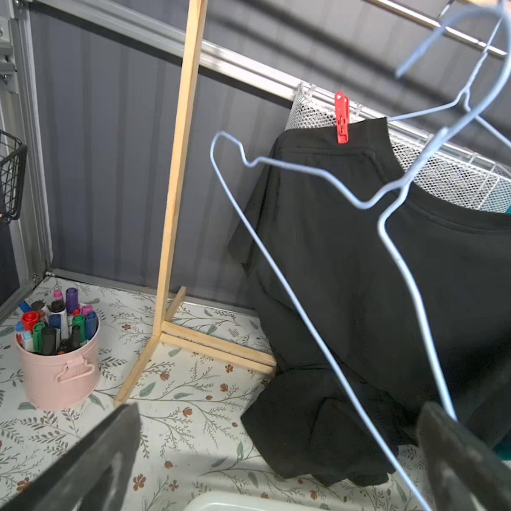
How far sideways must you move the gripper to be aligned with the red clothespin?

right by 8.1 centimeters

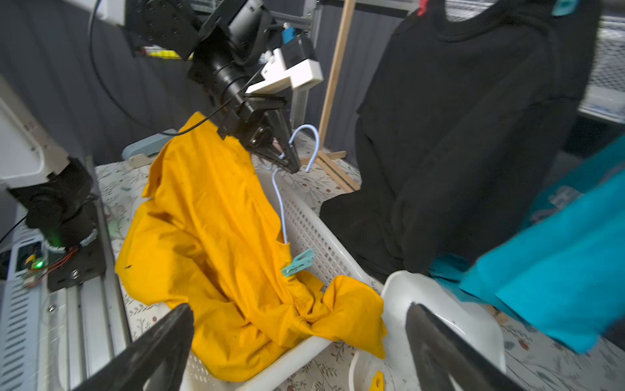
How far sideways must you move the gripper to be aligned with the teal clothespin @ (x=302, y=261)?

left by 0.3 centimeters

